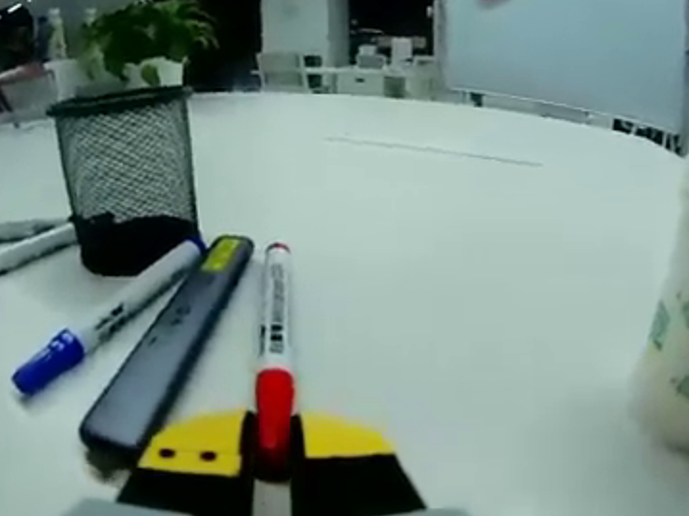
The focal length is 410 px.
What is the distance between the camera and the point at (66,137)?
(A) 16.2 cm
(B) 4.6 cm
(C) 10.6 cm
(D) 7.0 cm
(A) 16.2 cm
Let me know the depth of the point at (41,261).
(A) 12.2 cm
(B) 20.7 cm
(B) 20.7 cm
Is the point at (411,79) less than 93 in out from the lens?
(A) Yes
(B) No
(B) No
